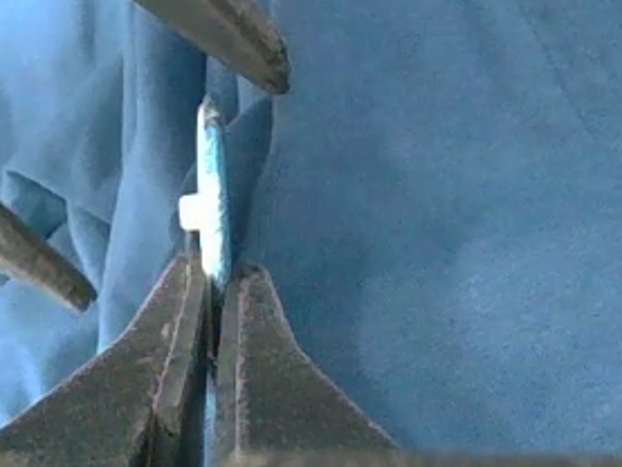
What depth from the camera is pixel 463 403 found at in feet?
0.70

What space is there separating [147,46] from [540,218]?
0.12 m

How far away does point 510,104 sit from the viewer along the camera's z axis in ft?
0.70

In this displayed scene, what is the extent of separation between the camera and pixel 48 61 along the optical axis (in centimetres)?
36.2

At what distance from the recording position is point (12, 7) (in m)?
0.39

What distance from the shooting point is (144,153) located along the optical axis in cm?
26.8

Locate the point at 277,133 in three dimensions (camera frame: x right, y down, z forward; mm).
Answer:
(-9, -25, 245)

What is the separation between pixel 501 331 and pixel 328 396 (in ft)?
0.41

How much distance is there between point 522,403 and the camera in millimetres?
206

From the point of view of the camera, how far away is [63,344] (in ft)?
1.05

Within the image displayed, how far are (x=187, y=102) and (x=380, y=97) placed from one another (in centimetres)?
6.1

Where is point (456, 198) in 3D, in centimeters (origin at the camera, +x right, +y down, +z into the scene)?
(3.3, -0.8, 22.2)

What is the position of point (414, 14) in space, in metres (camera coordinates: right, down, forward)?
(0.024, -0.051, 0.225)

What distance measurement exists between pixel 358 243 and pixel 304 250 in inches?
0.58

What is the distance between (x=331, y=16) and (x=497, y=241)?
0.218 feet

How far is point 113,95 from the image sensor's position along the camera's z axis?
0.973ft

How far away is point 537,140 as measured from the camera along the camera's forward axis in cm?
21.1
